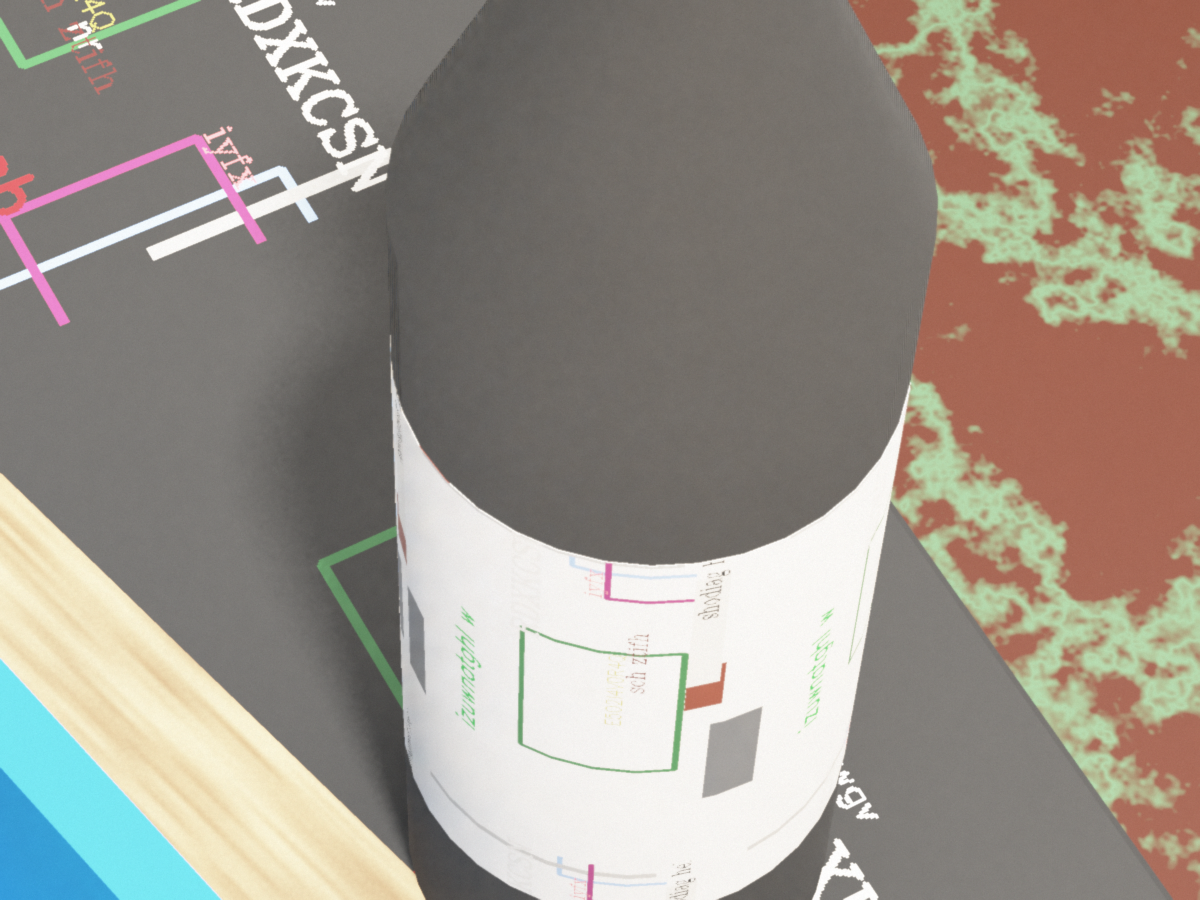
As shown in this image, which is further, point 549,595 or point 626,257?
point 549,595

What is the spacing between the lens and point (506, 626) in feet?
1.701

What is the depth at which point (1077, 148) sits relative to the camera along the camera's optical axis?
1.804 meters

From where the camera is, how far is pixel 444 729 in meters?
0.563

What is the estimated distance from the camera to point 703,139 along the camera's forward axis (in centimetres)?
44.1

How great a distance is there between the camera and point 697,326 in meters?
0.456

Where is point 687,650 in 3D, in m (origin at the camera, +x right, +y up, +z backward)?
(0.013, -0.029, -0.513)

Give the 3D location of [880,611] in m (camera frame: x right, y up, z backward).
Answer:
(0.053, -0.030, -0.666)

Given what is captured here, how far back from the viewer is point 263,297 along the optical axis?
702 mm

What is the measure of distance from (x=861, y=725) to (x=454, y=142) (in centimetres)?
22.1

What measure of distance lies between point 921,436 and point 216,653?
3.516 ft

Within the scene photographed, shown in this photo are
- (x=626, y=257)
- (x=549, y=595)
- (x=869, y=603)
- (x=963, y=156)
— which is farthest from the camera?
(x=963, y=156)

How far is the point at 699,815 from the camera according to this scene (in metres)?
0.558

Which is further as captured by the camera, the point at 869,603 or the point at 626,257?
the point at 869,603

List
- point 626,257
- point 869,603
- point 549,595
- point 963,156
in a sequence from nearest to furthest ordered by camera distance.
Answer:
1. point 626,257
2. point 549,595
3. point 869,603
4. point 963,156

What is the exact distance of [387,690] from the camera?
65.3 centimetres

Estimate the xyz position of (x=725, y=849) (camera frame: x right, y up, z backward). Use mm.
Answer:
(20, -65, -572)

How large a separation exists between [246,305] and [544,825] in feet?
0.573

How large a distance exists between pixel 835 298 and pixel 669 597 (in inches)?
2.35

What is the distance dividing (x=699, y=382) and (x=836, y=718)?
121 millimetres

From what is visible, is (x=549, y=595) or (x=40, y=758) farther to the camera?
(x=40, y=758)

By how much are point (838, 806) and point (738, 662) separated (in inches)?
5.06

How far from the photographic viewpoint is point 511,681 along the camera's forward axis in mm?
531
